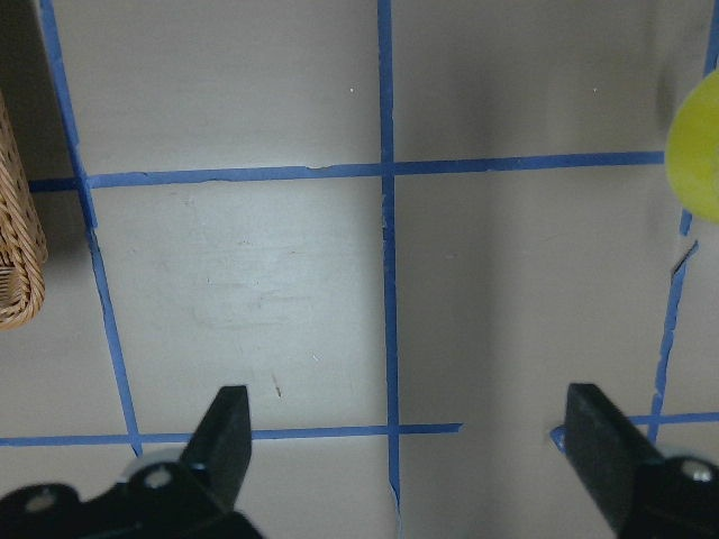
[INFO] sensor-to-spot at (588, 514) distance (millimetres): 520
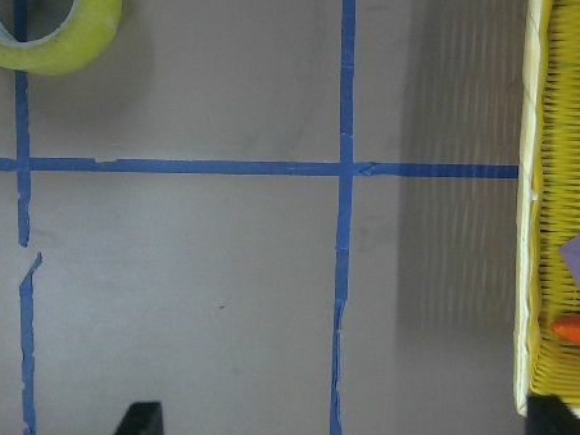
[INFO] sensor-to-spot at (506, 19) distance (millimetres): 439
